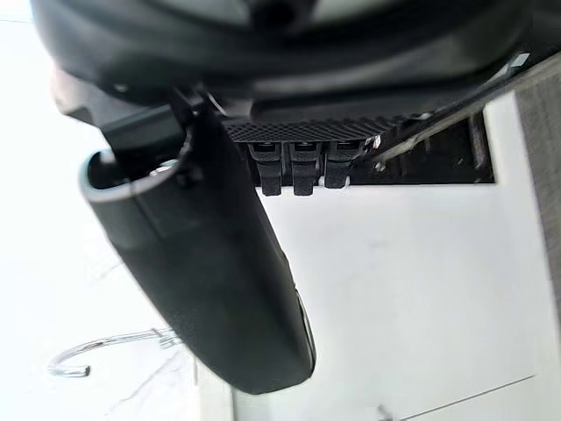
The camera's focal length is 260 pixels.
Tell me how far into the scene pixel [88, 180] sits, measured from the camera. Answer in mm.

About 47 millimeters.

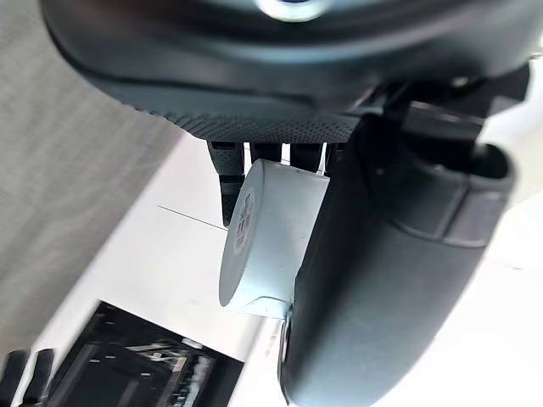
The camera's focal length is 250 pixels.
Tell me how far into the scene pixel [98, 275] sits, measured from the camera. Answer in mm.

About 1005 millimeters.

